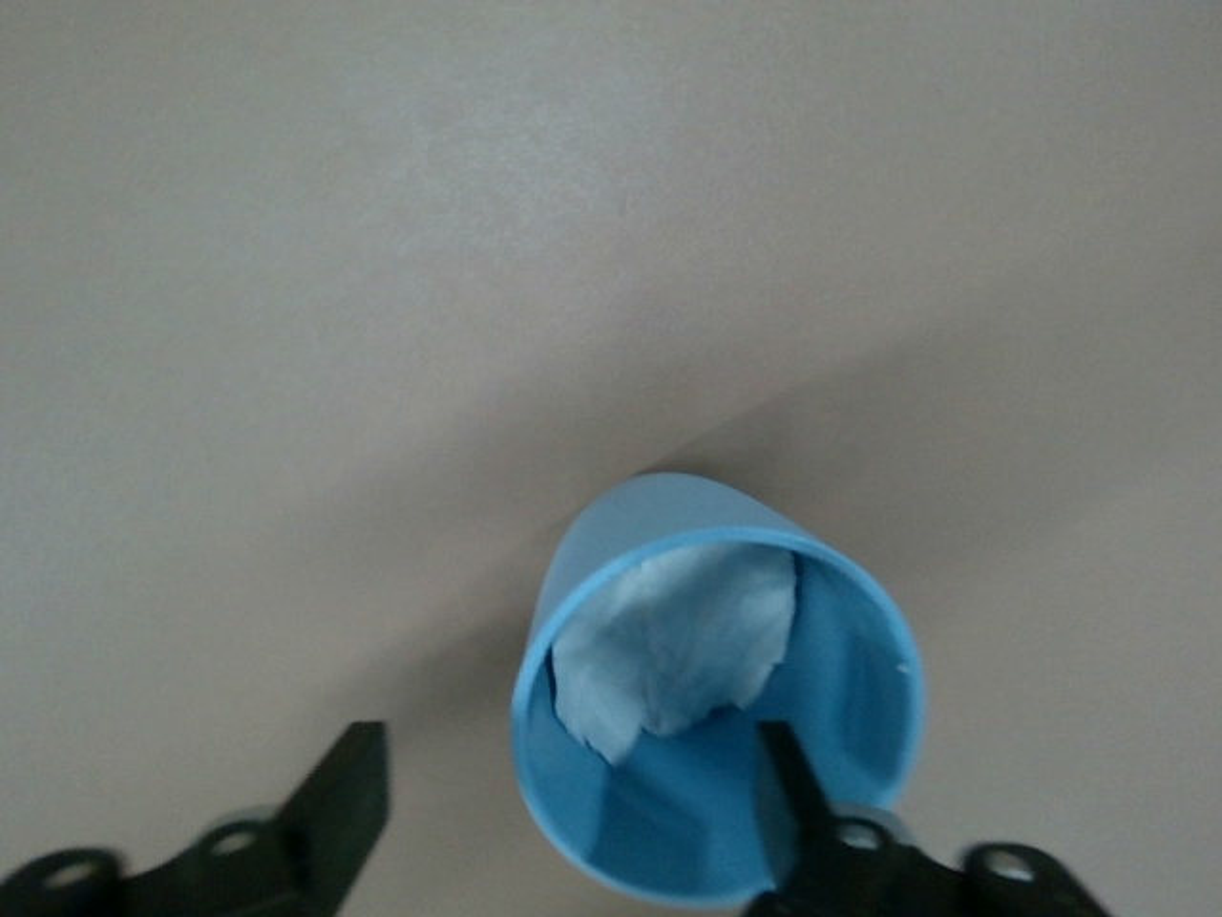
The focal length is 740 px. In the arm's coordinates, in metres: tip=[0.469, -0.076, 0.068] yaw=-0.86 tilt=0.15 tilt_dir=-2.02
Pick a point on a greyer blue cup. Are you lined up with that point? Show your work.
Greyer blue cup: pixel (659, 826)
Going straight down, the gripper lands at: (570, 746)
Gap right in the picture ≈ 0.020 m
Gap up in the picture ≈ -0.020 m
Picture right, in the arm's axes = (cos(yaw), sin(yaw)) = (cos(-0.86), sin(-0.86)) = (0.652, -0.758)
Picture up, in the arm's axes = (-sin(yaw), cos(yaw)) = (0.758, 0.652)
Move = gap right × picture right + gap up × picture up = 0.020 × (0.652, -0.758) + (-0.020) × (0.758, 0.652) = (-0.002, -0.028) m
Target = tip + move = (0.469, -0.076) + (-0.002, -0.028) = (0.467, -0.104) m
Distance to move = √((-0.002)² + (-0.028)²) = 0.028 m
Lined up (within 0.02 m)? 0.028 ≥ 0.02, so no
